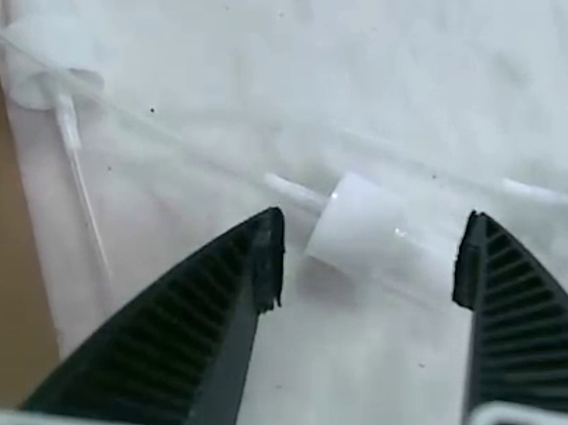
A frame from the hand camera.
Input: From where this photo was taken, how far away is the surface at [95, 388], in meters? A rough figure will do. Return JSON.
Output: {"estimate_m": 0.09}
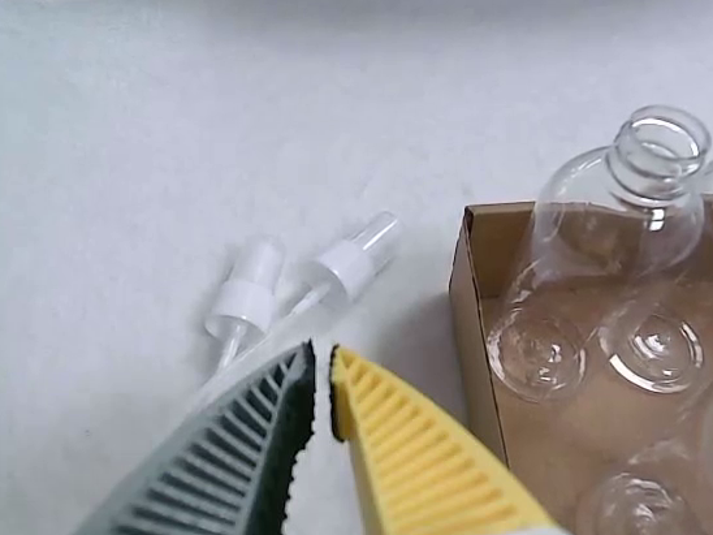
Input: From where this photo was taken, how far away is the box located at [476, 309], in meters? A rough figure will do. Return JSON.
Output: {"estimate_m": 0.19}
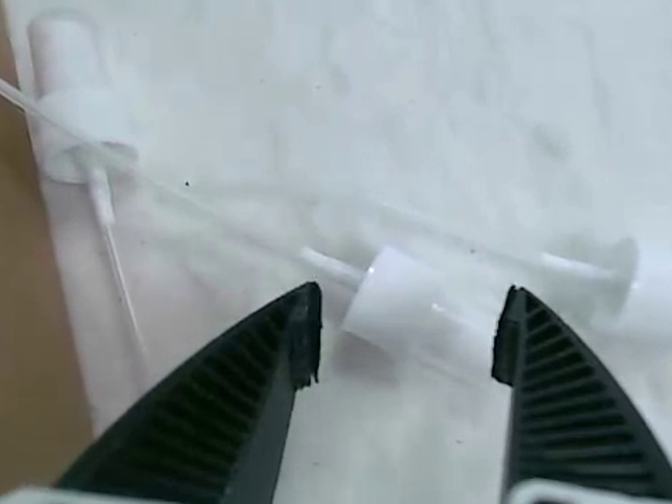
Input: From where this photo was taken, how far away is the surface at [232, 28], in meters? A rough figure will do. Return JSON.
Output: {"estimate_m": 0.20}
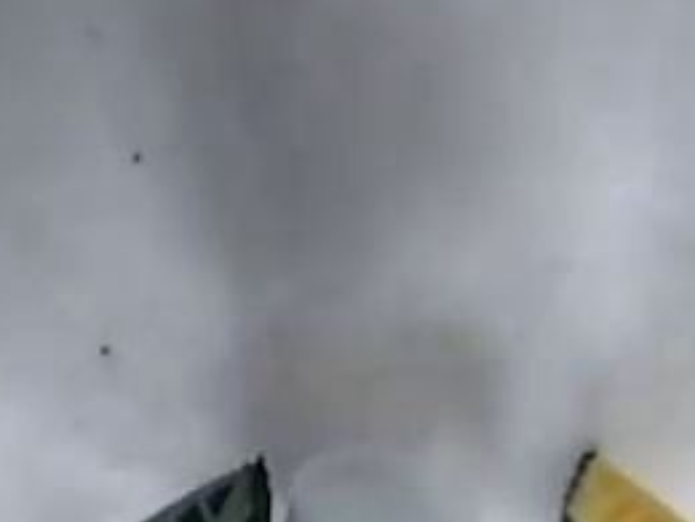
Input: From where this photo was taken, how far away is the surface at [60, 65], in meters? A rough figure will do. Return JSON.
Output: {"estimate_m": 0.11}
